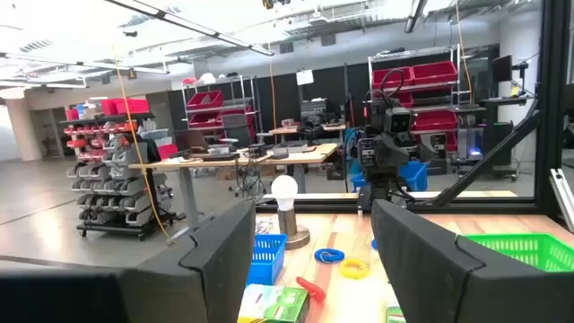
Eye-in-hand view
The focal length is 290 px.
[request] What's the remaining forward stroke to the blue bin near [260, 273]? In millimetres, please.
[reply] It's 287 mm.
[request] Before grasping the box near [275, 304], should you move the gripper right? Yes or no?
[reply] No.
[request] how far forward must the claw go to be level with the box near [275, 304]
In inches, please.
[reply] Close to 8.8 in.
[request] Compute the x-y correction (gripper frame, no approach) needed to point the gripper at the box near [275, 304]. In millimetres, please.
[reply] The in-plane displacement from the gripper axis to the box near [275, 304] amounts to 30 mm left and 273 mm down.
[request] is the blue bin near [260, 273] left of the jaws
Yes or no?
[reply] Yes.
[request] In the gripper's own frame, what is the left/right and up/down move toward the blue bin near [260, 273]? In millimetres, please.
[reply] Move the gripper 58 mm left and 273 mm down.
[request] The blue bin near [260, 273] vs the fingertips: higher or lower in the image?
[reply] In the image, the blue bin near [260, 273] appears lower than the fingertips.
